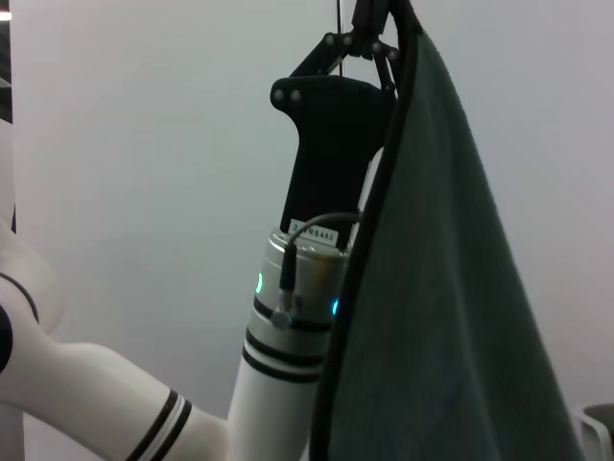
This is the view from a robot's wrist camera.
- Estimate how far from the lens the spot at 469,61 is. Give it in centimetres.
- Maybe 66.2 cm.
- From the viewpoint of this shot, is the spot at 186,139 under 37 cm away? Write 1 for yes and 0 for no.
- 0
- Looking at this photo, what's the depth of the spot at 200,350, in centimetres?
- Close to 66.0 cm.
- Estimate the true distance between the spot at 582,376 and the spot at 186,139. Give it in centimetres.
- approx 52.1 cm
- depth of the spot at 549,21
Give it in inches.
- About 26.4 in from the camera.
